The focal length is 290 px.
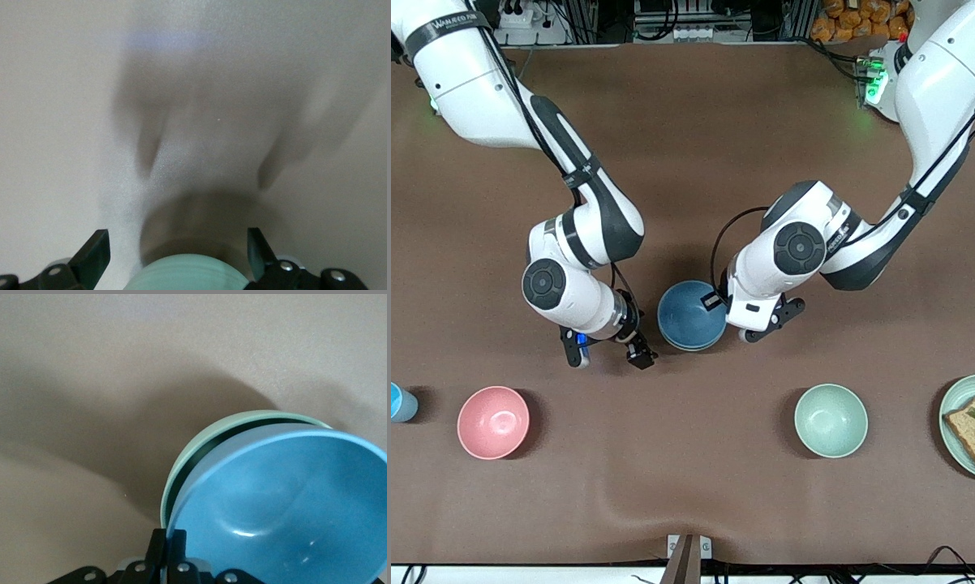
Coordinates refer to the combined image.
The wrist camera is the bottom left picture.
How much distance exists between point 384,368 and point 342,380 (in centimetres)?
3.3

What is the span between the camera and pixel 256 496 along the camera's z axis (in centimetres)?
19.5

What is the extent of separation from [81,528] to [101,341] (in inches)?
5.99

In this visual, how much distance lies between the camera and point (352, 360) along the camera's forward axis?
21.3cm

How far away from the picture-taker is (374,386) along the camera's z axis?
0.729 feet

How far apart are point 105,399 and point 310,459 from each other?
0.142 metres

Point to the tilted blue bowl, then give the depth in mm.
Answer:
(295, 518), 193 mm

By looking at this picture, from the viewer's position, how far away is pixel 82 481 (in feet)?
0.723

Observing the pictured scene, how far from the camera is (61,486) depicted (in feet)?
0.722

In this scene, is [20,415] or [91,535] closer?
[20,415]

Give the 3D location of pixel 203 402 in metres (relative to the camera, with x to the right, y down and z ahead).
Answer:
(0.007, -0.027, 0.210)

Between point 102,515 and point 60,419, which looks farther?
point 102,515

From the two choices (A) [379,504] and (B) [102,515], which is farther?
(B) [102,515]

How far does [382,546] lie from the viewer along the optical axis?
153mm

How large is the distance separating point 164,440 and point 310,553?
12.7 cm

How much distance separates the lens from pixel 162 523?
0.577 ft

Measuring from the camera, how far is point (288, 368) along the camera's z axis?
0.209 metres

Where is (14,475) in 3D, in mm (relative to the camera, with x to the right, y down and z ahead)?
(-136, 27, 211)
